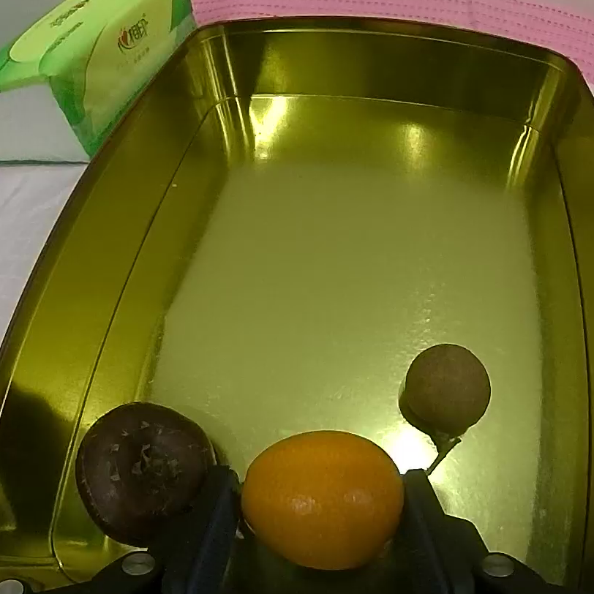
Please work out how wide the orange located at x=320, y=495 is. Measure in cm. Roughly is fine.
4 cm.
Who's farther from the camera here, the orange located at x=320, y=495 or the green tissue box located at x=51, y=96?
The green tissue box.
